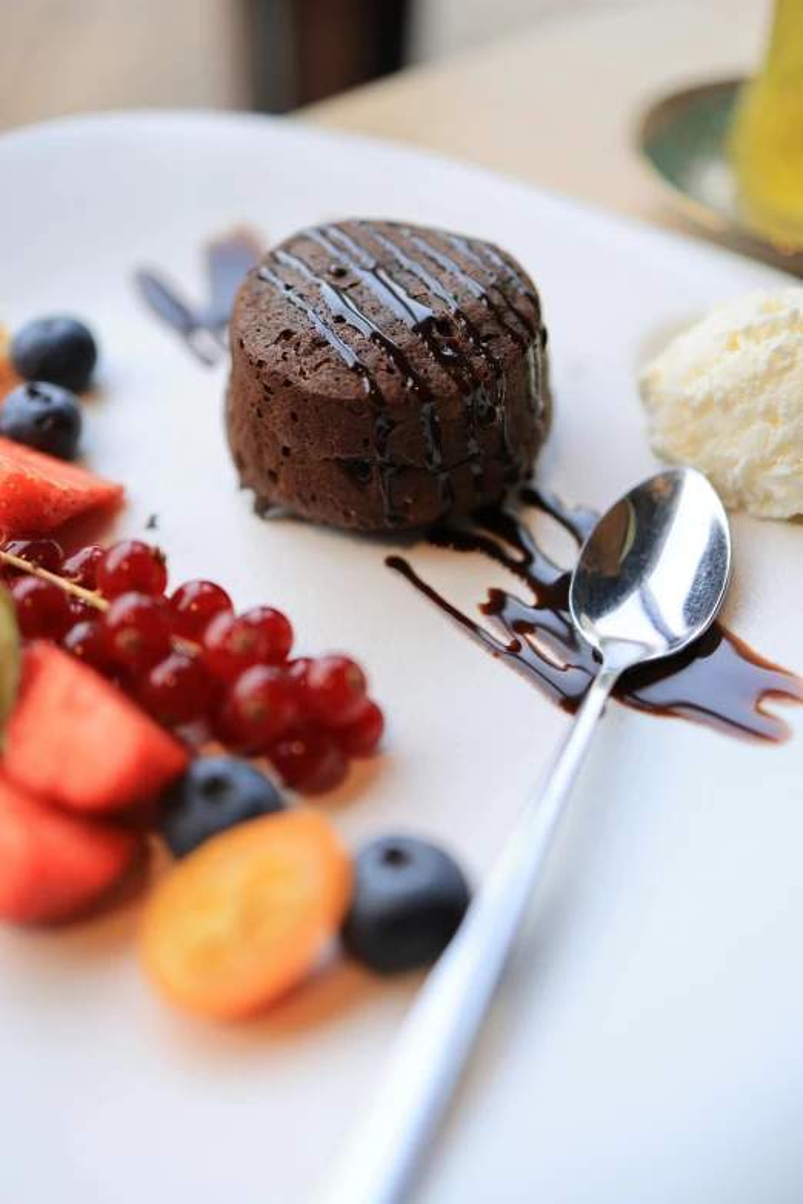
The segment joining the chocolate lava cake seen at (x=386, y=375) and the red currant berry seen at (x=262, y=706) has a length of 6.7 centimetres.
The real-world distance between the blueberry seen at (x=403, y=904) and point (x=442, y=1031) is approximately 1.9 centimetres.
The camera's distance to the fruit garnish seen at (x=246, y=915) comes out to 21.6 centimetres.
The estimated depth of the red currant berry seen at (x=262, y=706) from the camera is 24.1 centimetres.
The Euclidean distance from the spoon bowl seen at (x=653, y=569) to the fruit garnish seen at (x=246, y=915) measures 10.2 centimetres.
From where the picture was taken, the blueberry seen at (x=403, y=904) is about 22.3 centimetres away.
